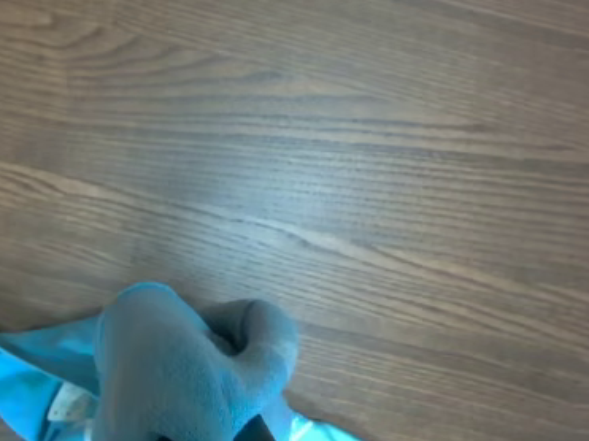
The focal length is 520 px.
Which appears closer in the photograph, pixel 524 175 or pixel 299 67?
pixel 299 67

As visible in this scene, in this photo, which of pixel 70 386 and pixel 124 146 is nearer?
pixel 70 386

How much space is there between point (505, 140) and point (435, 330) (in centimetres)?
17.0

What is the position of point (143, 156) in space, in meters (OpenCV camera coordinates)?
(-0.118, -0.050, 0.393)

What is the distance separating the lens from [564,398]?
1.507 ft

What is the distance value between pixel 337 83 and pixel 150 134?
15.7 centimetres

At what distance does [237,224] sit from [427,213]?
157mm

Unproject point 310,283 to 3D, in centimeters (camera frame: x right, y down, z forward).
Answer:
(1.1, 5.0, 41.6)

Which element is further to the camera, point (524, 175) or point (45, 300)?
point (524, 175)

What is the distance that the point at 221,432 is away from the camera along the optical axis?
0.08 m

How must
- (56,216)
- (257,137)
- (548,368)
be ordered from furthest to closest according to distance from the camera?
1. (548,368)
2. (257,137)
3. (56,216)

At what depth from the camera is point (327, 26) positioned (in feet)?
1.42

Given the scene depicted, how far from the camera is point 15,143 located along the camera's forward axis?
0.37m

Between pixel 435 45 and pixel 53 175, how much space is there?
12.97 inches

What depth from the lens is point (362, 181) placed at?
43.2 centimetres

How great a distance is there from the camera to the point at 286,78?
423 millimetres

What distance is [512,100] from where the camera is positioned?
466mm

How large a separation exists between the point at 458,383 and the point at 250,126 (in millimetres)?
269

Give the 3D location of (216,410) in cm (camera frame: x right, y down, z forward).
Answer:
(-1.3, 3.1, 8.2)

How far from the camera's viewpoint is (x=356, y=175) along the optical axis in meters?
0.43

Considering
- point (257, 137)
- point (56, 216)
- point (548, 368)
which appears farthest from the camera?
point (548, 368)

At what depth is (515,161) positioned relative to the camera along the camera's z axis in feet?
1.52

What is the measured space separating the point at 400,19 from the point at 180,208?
0.24 m
